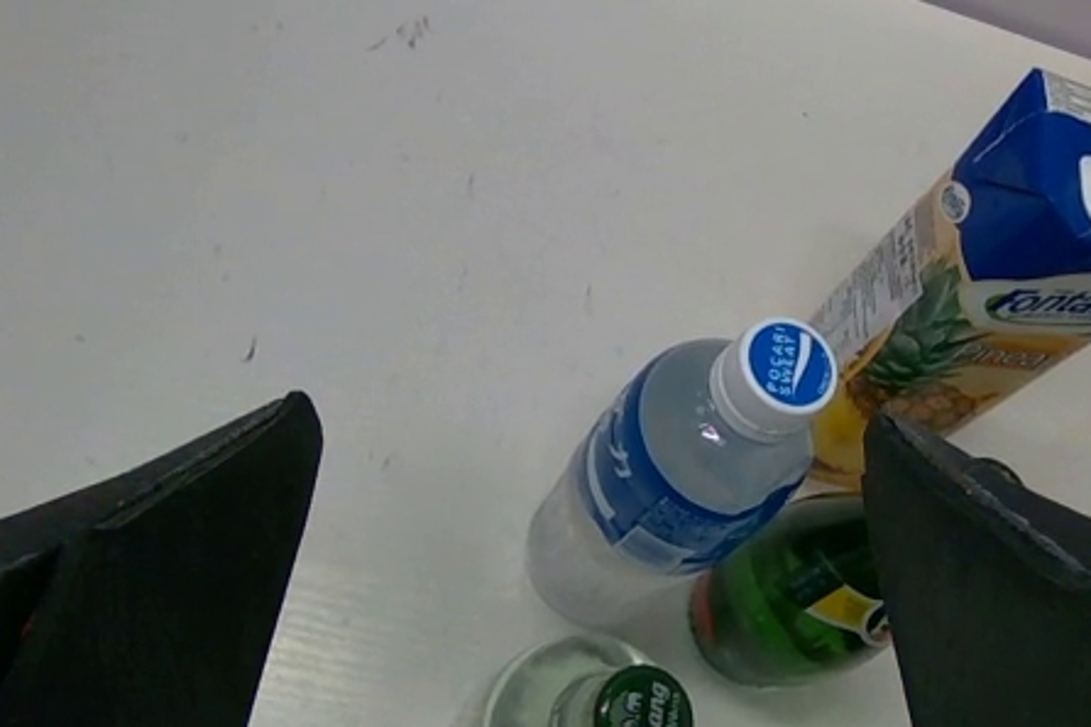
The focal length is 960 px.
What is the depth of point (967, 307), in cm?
34.1
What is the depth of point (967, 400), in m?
0.390
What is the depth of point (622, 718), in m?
0.242
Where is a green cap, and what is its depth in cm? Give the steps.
Position in the image: (642, 718)
Edges: (593, 720), (691, 720)
Size in pixels = 691 - 593 = 98 px
Actual size ≈ 2.6 cm
Distance from the camera = focal length · actual size / size in pixels = 960 · 2.6 / 98 = 25.5 cm
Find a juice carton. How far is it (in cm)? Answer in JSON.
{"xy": [1072, 216], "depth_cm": 29.8}
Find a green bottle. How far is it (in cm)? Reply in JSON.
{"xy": [788, 613], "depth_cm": 35.2}
